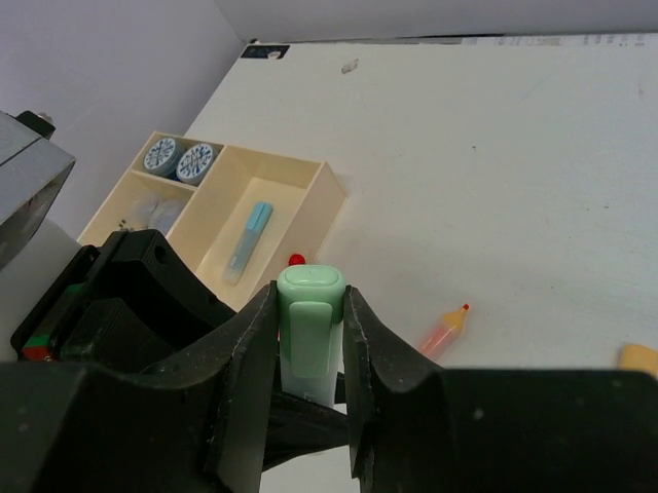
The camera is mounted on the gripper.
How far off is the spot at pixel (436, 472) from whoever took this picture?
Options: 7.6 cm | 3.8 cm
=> 3.8 cm
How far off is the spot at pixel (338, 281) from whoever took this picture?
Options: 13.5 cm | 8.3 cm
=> 13.5 cm
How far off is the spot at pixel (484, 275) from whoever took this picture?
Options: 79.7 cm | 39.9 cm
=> 39.9 cm
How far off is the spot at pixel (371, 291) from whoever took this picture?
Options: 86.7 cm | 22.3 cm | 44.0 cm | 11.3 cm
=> 44.0 cm
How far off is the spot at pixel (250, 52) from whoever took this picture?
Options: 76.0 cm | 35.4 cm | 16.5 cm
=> 76.0 cm
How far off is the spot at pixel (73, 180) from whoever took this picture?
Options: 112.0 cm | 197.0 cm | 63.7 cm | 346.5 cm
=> 63.7 cm
